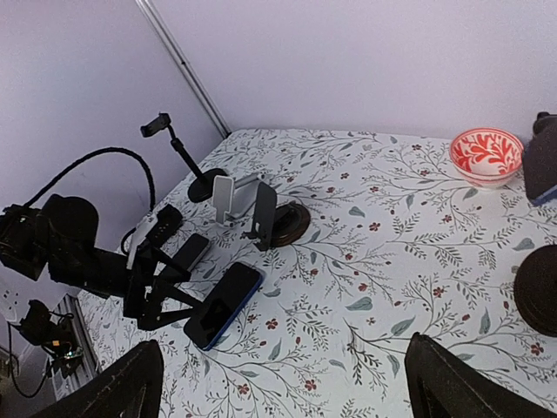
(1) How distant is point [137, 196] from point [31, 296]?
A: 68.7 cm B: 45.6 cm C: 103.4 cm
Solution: B
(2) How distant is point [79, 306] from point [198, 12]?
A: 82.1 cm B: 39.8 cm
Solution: A
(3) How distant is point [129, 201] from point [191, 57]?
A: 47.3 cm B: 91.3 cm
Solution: A
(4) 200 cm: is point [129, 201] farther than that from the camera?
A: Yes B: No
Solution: B
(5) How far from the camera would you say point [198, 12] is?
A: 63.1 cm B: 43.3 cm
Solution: A
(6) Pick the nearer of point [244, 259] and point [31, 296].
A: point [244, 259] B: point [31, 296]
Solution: A
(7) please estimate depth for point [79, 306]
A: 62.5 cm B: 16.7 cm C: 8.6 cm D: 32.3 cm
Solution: A
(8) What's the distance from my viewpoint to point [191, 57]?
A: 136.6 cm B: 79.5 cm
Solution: B
